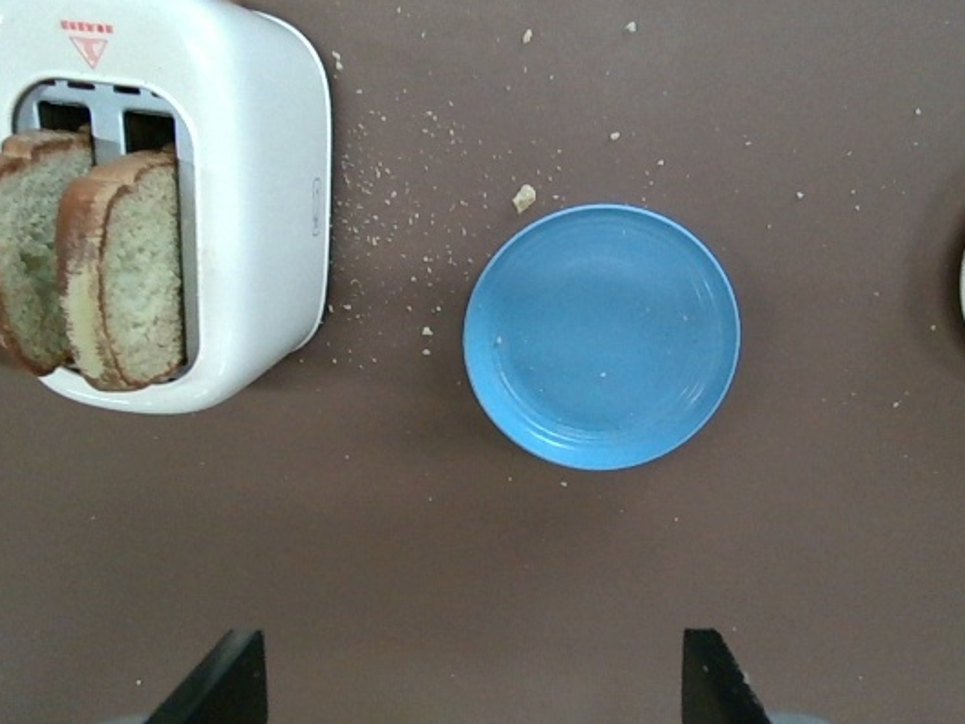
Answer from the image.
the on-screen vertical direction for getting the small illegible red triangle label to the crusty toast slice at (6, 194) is down
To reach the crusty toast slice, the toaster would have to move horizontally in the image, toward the left.
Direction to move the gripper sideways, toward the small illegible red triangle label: left.
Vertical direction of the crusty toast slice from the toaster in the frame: down
